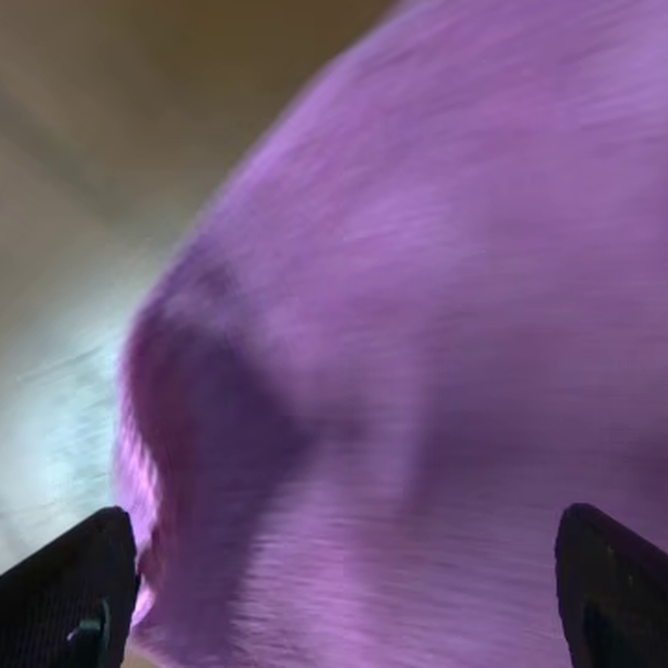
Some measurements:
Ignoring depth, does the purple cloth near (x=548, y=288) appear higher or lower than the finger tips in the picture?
higher
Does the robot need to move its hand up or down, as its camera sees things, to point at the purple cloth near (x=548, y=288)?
up
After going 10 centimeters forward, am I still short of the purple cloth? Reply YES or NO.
NO
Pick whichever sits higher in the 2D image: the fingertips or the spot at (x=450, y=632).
the fingertips
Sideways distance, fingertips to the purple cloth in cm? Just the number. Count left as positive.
-4.6
